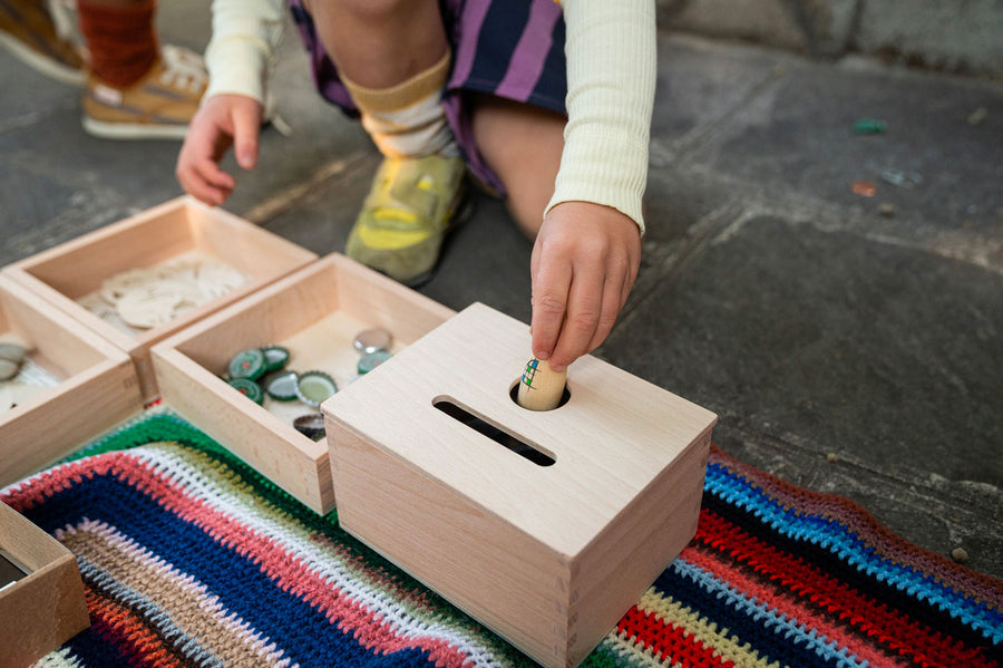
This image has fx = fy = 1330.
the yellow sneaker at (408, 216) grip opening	8.1 cm
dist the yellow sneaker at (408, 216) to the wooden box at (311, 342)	17.6 cm
